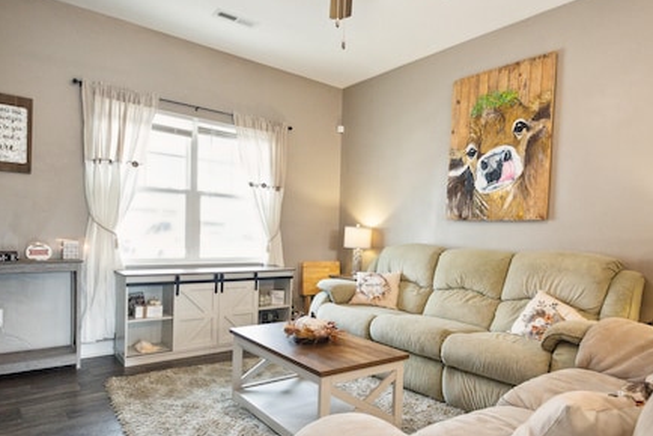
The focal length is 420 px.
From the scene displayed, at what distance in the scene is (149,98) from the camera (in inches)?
159

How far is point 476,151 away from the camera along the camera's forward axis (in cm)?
377

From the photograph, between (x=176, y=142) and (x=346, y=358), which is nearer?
(x=346, y=358)

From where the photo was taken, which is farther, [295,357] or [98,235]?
[98,235]

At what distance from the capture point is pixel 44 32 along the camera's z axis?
368 cm

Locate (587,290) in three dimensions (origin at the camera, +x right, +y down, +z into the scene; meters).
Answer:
(1.73, 0.49, 2.66)

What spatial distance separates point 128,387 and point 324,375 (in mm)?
1754

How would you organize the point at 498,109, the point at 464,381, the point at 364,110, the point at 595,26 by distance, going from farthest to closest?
the point at 364,110, the point at 498,109, the point at 595,26, the point at 464,381

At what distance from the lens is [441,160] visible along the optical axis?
4149 mm

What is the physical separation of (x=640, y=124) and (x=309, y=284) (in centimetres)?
346

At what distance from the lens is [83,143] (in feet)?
12.4

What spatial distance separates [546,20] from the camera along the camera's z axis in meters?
3.37

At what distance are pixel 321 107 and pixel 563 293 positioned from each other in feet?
11.5

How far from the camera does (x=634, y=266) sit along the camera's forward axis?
276 centimetres

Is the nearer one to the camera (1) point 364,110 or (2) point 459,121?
(2) point 459,121

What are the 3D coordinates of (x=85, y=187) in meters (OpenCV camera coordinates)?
(-2.02, -0.24, 3.77)

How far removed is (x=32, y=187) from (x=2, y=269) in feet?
2.51

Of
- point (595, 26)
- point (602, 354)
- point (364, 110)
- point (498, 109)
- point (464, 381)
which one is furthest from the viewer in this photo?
point (364, 110)

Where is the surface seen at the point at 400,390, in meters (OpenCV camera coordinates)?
(0.43, 0.99, 2.32)

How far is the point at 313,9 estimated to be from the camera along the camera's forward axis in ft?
11.6

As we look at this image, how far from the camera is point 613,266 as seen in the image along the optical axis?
8.83 feet

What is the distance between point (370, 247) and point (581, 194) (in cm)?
228

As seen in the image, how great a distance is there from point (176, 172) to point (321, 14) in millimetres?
1986
